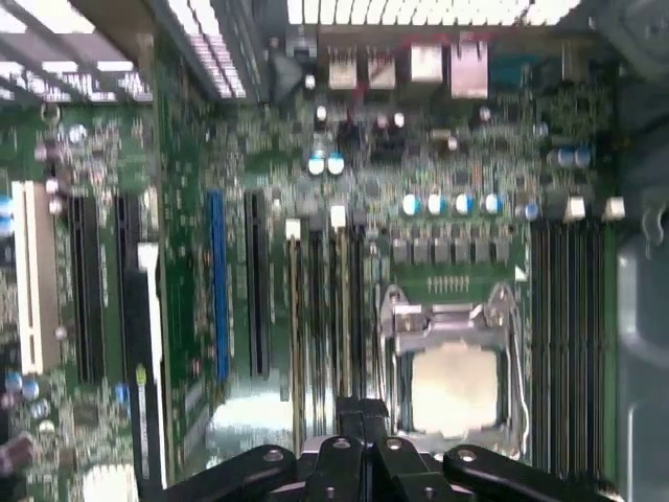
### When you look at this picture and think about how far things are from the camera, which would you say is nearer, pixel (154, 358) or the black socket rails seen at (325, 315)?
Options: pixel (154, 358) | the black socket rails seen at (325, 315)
pixel (154, 358)

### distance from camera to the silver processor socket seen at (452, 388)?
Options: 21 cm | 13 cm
21 cm

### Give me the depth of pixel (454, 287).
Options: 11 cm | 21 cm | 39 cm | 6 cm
21 cm

